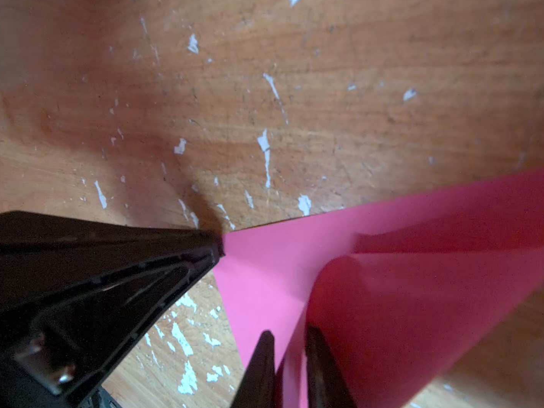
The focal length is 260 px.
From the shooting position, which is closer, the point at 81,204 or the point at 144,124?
the point at 144,124

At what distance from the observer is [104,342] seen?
0.11m

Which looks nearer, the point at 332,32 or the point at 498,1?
the point at 498,1

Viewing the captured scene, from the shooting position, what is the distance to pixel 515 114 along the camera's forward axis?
5.8 cm

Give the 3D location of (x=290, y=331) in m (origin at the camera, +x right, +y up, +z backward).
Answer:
(0.009, -0.054, -0.118)

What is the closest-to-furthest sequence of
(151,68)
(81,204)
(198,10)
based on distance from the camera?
(198,10) < (151,68) < (81,204)

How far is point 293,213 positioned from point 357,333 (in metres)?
0.05

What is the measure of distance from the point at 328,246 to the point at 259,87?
62 mm

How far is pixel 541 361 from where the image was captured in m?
0.07

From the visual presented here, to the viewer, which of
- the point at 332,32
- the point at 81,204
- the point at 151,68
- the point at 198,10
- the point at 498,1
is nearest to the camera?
the point at 498,1

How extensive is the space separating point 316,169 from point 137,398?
0.28 meters

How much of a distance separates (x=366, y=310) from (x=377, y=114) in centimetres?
6.1

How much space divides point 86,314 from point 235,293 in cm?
6.2

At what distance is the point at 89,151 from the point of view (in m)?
0.19

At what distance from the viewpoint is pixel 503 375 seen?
0.07 meters

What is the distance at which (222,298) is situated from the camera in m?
0.14

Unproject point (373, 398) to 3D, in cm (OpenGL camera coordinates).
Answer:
(3.8, -6.7, -9.4)

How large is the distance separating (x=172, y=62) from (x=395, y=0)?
9.7cm

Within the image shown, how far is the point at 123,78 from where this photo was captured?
0.480ft

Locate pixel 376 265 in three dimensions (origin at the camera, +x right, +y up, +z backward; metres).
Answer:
(0.035, -0.019, -0.084)

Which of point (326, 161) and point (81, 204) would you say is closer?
point (326, 161)

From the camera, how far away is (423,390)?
89 mm

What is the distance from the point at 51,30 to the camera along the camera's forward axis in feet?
0.59
